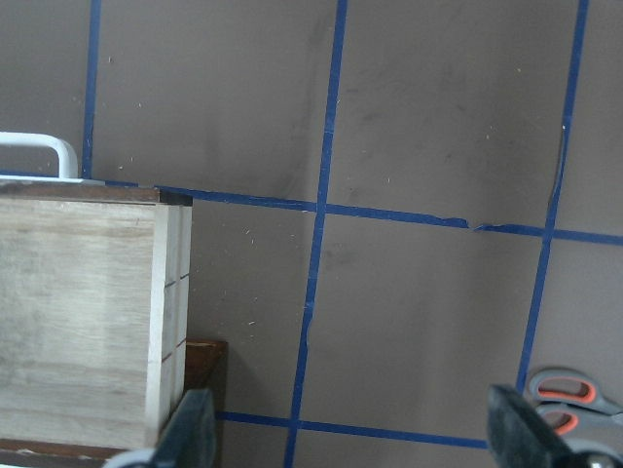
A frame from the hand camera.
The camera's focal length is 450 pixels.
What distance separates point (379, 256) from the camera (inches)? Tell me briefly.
It's roughly 18.6 inches from the lens.

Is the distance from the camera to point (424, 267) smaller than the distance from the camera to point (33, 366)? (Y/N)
N

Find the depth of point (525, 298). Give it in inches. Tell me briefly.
18.8 inches, roughly.

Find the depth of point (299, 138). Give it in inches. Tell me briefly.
Somewhere near 18.1 inches.

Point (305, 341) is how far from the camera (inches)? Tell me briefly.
19.1 inches or so.

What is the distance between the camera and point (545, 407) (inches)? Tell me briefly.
It's roughly 19.3 inches from the lens.

